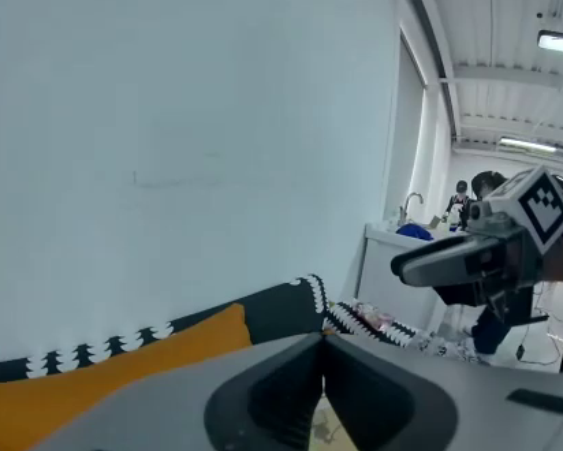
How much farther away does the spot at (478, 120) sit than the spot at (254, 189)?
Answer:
1.886 meters behind.
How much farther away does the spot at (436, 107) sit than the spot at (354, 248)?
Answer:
1.007 meters behind.
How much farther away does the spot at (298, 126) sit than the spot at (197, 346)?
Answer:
0.236 meters behind.
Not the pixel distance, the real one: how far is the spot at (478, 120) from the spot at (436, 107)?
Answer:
It comes to 1.570 meters.
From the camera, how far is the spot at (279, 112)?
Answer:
Approximately 0.512 meters.
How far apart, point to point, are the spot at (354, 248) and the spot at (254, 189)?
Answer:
Estimated: 0.622 meters.
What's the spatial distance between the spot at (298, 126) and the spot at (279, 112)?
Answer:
I'd say 0.076 meters.
